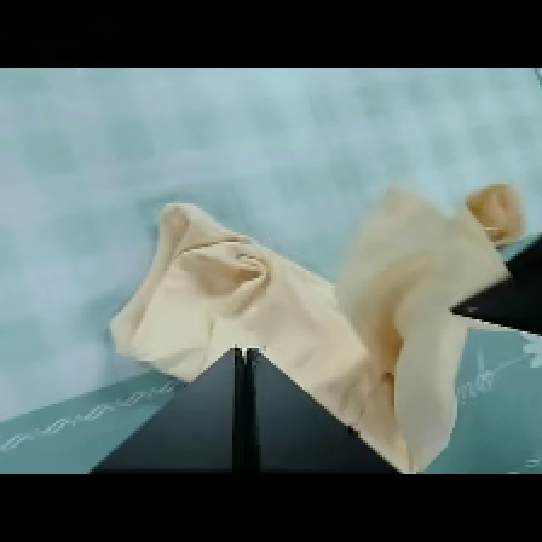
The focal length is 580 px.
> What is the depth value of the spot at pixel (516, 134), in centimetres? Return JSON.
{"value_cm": 78.8}
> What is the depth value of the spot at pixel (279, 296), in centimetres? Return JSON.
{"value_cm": 59.3}
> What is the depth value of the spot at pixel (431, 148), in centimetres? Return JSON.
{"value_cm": 71.8}
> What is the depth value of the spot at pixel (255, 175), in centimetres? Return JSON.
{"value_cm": 60.9}
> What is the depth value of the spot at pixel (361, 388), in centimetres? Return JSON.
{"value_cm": 59.9}
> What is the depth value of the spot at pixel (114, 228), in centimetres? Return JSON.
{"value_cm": 53.7}
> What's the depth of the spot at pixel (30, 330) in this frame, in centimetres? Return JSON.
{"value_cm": 49.1}
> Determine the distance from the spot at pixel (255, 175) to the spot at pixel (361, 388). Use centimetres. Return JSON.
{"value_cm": 24.7}
